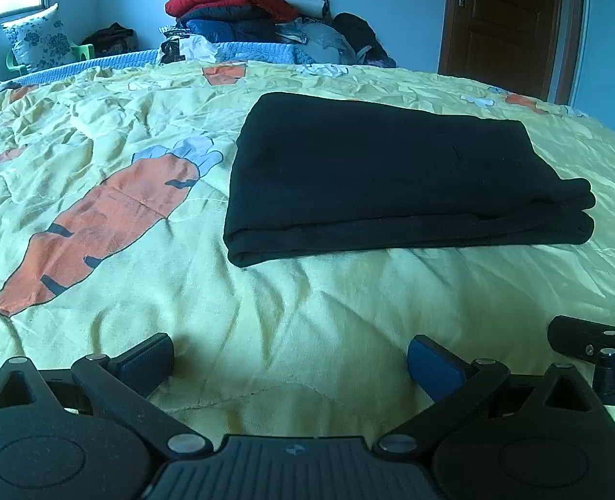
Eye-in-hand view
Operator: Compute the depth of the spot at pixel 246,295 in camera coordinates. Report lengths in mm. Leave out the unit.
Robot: 169
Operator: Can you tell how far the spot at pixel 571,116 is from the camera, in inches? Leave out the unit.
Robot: 21.2
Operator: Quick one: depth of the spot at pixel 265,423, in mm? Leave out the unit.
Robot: 118
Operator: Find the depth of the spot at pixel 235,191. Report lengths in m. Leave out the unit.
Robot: 0.203
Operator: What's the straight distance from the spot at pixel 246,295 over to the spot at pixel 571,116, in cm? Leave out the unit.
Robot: 72.9
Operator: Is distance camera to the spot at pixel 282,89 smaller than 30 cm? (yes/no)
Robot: no
